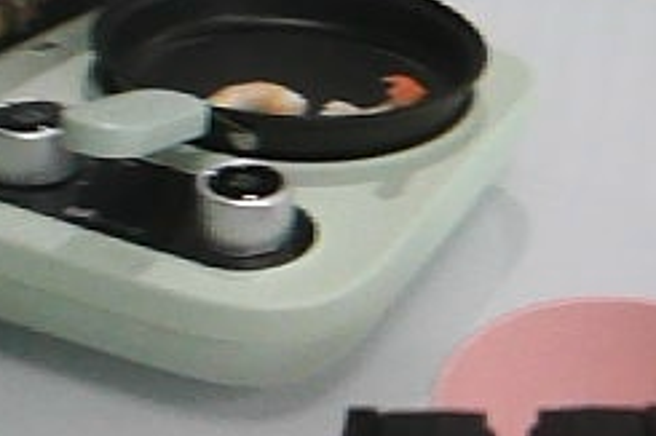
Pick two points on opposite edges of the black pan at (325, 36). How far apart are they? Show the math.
Real size ≈ 15.5 cm
Edge pixels: (97, 64), (483, 64)
Size in the image = 483 − 97 = 386 px
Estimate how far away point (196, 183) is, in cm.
46.8
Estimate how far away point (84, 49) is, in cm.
56.3
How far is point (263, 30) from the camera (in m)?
0.61
